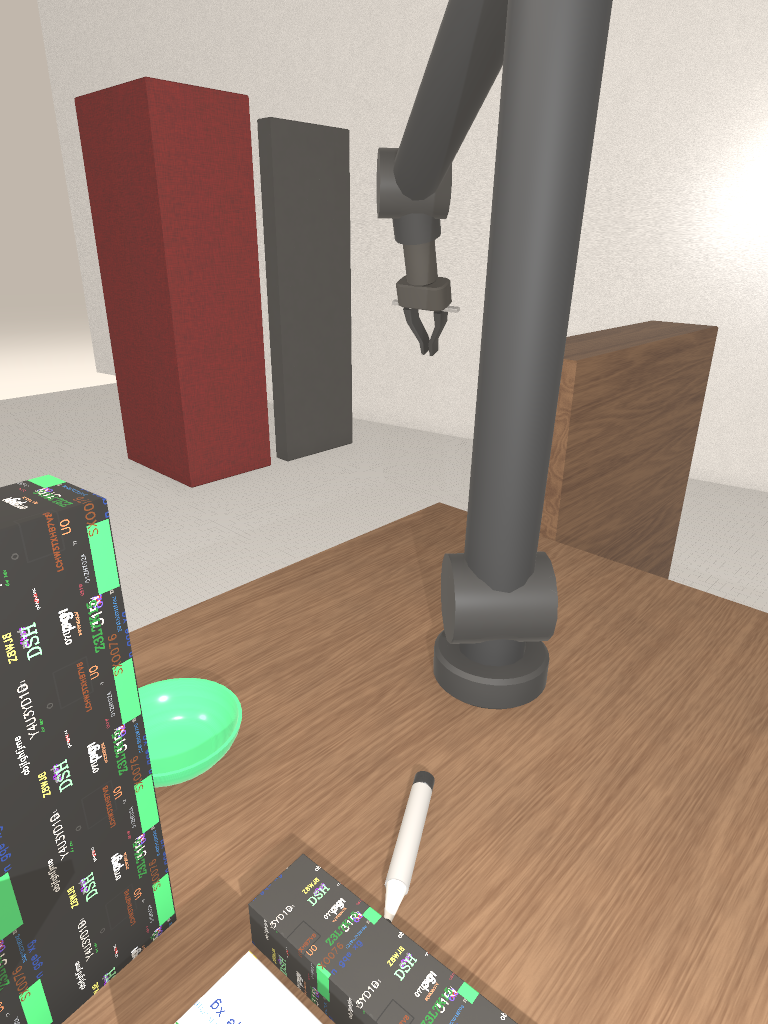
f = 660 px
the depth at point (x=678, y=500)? The camera is 200.0 cm from point (x=678, y=500).
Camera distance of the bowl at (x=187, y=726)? It's about 59.6 cm away.
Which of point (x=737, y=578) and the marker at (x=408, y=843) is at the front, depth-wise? the marker at (x=408, y=843)
